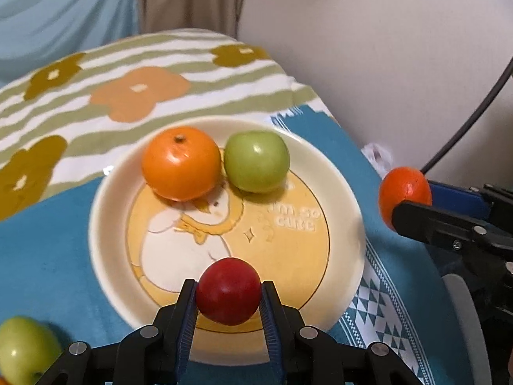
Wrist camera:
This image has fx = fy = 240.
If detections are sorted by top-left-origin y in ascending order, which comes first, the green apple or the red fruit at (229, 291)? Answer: the green apple
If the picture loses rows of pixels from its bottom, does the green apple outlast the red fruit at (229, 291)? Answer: yes
